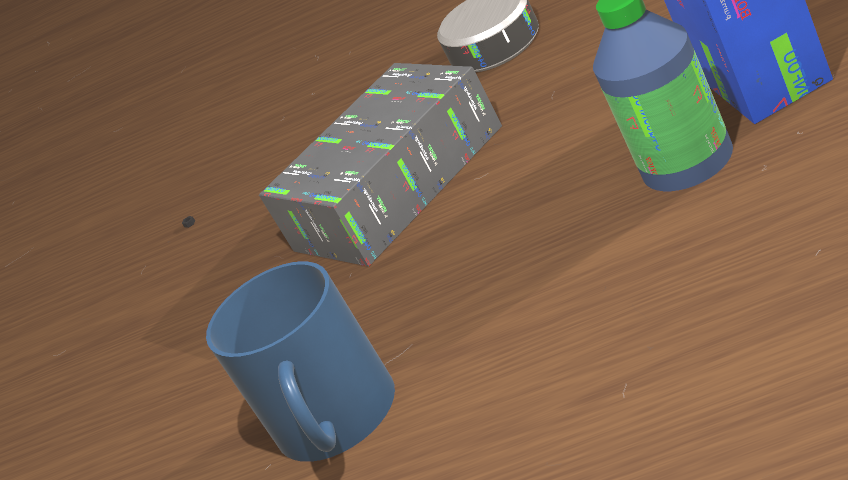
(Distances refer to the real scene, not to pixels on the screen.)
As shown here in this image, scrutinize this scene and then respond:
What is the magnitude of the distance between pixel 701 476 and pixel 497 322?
229 millimetres

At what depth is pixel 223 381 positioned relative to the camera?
1.113 metres

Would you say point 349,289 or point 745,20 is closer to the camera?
point 745,20

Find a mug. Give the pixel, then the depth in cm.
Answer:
(302,364), 94.8 cm

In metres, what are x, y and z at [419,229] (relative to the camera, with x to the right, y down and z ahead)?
(-0.003, -0.008, 1.158)

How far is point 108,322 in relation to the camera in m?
1.259

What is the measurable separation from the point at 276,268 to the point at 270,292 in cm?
1.9

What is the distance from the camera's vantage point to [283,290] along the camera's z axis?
1017 millimetres

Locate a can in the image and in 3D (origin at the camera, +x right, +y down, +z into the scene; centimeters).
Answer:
[487, 32], at (5.4, -17.5, 129.2)

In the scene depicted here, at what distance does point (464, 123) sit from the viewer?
1.197 metres

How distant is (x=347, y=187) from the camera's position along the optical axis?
113.0 centimetres

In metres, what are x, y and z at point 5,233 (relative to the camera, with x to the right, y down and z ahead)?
(-0.409, -0.006, 1.492)

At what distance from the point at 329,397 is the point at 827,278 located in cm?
31.4

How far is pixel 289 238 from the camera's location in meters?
1.203

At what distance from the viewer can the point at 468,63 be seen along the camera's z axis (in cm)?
131.1

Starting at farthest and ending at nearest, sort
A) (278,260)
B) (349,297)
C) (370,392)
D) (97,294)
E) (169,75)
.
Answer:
1. (169,75)
2. (97,294)
3. (278,260)
4. (349,297)
5. (370,392)

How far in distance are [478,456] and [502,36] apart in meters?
0.480

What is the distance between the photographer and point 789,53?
3.451ft
